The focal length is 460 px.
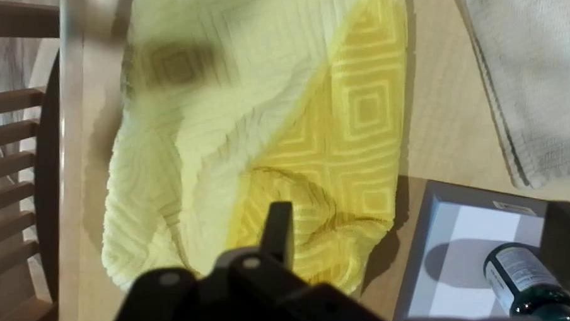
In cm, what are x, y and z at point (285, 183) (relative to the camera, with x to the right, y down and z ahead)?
(0.1, 1.9, 38.7)

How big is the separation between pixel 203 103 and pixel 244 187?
0.264 ft

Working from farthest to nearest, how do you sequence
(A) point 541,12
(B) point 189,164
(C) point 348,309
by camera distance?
(B) point 189,164 > (A) point 541,12 > (C) point 348,309

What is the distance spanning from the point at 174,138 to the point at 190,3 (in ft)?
0.375

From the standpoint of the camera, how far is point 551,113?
0.369 meters

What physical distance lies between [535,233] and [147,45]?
14.42 inches

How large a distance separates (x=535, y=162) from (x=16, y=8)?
57.0 cm

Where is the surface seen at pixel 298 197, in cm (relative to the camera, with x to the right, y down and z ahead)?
(1.2, 3.1, 38.3)

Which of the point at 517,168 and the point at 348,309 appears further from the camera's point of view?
the point at 517,168

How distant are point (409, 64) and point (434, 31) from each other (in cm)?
3.3

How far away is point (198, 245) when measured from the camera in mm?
420

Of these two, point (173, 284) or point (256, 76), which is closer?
point (173, 284)

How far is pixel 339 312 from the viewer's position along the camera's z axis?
8.9cm

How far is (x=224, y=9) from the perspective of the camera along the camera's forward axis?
1.254 ft

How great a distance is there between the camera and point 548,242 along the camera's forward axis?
148 mm

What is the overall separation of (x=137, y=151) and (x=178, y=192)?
0.055 meters

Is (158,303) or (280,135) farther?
(280,135)

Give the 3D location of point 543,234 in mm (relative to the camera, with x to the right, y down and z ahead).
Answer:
(90, 26, 152)

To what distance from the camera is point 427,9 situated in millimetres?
368

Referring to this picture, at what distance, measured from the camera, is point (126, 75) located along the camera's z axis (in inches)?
15.25

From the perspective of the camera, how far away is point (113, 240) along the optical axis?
1.292 feet

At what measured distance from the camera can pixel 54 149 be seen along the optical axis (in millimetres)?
678

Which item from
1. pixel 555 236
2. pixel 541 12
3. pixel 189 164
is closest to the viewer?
pixel 555 236
